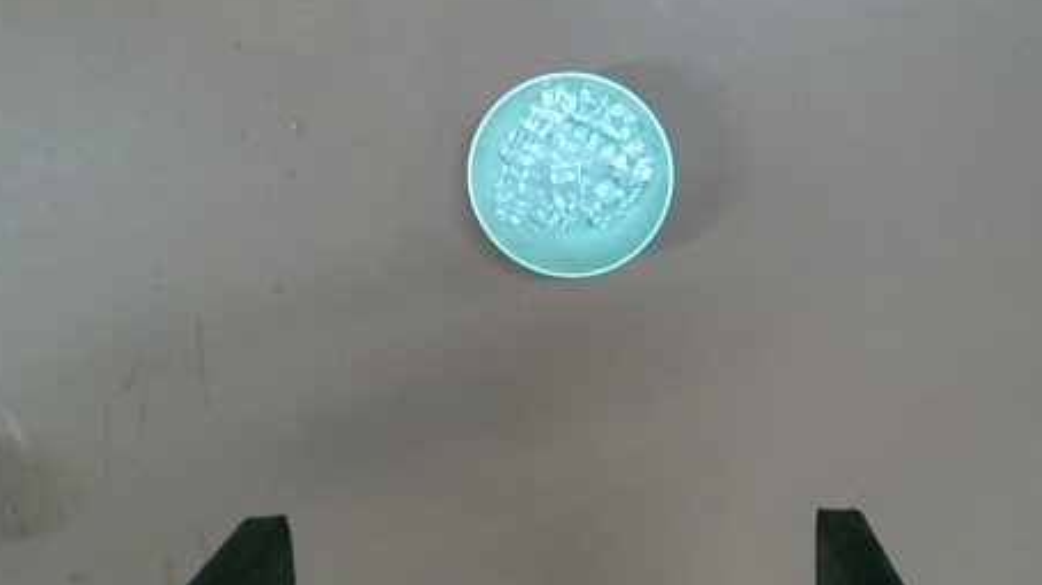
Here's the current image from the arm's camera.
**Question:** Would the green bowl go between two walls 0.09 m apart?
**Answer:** nope

